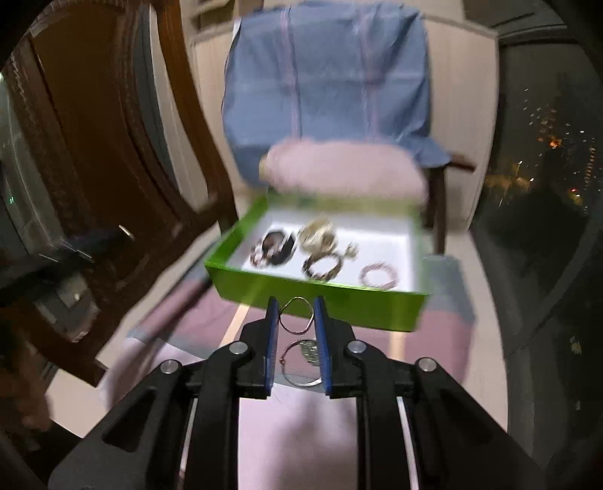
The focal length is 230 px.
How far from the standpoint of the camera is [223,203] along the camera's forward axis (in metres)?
0.396

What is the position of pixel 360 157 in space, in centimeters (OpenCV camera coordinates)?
(15.5, -21.8, 53.8)

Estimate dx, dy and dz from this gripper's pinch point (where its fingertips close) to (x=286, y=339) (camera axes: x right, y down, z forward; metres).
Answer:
(-0.015, 0.077, 0.136)

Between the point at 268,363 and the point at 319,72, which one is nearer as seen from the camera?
the point at 268,363

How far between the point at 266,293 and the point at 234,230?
0.125 meters

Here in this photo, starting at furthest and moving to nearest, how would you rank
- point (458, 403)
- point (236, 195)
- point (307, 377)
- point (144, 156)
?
point (236, 195) > point (144, 156) > point (307, 377) > point (458, 403)

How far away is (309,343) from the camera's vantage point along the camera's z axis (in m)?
0.256

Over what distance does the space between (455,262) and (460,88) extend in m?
0.886

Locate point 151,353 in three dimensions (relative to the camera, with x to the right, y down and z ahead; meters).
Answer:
(-0.198, 0.147, 0.243)

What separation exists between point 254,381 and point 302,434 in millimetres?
177

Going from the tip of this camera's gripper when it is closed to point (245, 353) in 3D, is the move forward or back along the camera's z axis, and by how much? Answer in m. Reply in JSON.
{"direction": "back", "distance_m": 0.057}

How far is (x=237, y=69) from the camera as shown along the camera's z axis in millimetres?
844

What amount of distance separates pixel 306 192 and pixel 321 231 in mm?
114

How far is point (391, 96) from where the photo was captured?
771 mm

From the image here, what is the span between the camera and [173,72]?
259mm

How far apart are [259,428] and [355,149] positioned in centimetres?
64.3

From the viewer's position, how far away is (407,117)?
31.27 inches

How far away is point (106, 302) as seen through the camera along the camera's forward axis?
20.1 cm

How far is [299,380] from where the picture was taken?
22.0 centimetres

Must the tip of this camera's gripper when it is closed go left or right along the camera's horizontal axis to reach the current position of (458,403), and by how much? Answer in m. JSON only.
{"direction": "right", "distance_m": 0.045}

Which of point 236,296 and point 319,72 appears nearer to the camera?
point 236,296

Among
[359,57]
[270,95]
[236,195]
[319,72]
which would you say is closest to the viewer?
[359,57]

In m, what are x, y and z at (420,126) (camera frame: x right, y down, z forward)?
(0.514, -0.500, 0.792)

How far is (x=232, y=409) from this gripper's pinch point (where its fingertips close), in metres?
0.084

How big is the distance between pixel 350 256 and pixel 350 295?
13.7cm

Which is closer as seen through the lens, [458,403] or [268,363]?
[458,403]

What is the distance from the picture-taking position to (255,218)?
1.343ft
